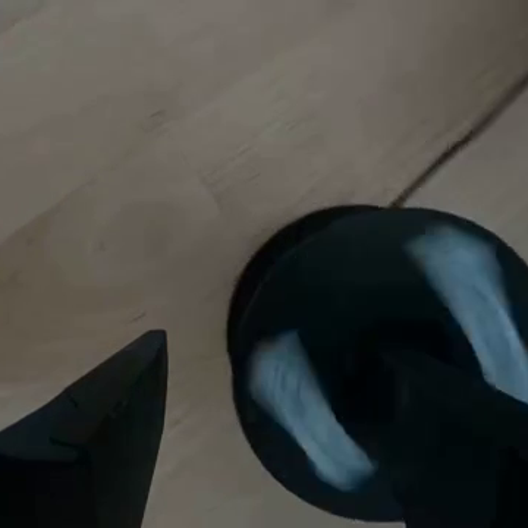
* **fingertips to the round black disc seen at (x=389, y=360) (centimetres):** 3
